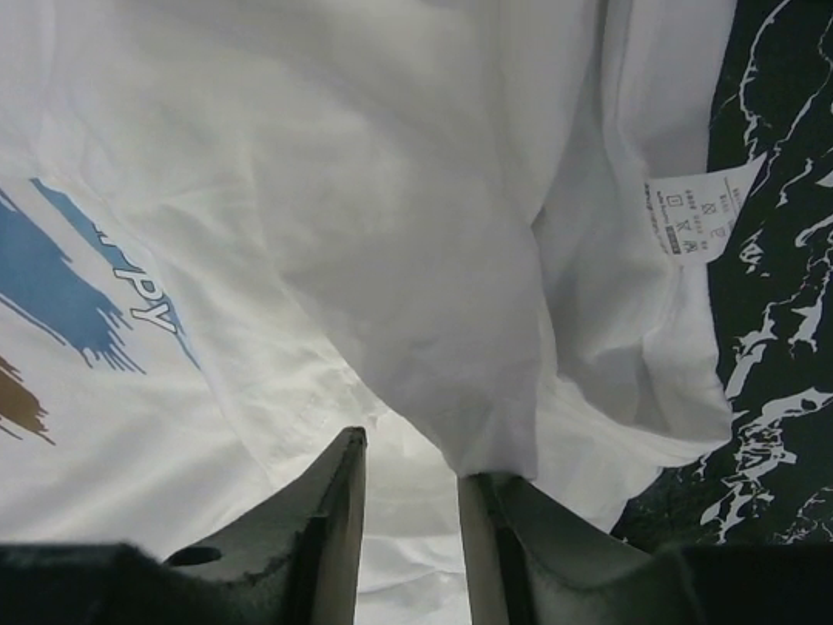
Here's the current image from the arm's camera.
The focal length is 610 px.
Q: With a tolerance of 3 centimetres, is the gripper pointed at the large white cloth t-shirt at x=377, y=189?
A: no
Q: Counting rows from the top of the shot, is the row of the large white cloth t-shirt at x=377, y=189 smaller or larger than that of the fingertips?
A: smaller
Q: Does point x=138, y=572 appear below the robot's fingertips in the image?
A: yes
